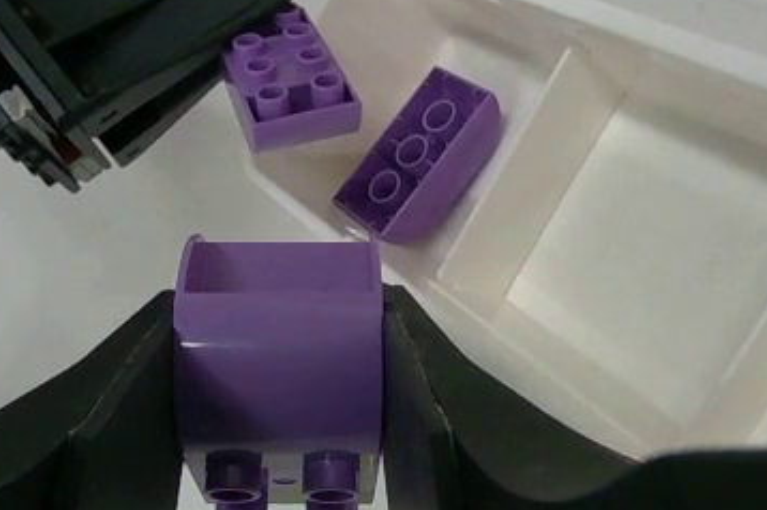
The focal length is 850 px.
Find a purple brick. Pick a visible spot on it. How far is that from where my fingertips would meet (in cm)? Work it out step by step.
Where the fingertips would meet: pixel (284, 306), depth ≈ 14.9 cm
Purple brick: pixel (442, 138), depth ≈ 29.7 cm
Forward = object depth - fingertip depth = 29.7 - 14.9 = 14.8 cm
Right of the fingertips ≈ 5.0 cm
Down from the fingertips ≈ -4.0 cm
Total distance = sqrt(forward^2 + right^2 + down^2) = sqrt(14.8^2 + 5.0^2 + (-4.0)^2) = 16.1 cm
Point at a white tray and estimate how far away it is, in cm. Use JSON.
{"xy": [712, 245], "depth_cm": 24.1}
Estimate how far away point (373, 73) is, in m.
0.32
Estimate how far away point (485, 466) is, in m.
0.07
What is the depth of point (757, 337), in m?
0.19
